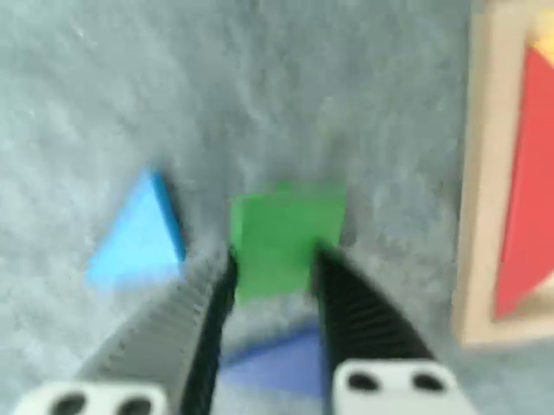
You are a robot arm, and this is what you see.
[INFO] sensor-to-point (275, 255) distance: 12.0 cm.
[INFO] the light blue triangle @ (139, 243) camera range: 11.9 cm.
[INFO] nearest to cam (point (389, 179)|point (313, 321)): Point (389, 179).
[INFO] point (50, 380) camera distance: 15.1 cm.
[INFO] distance point (275, 255) to the light blue triangle @ (139, 243): 4.1 cm.
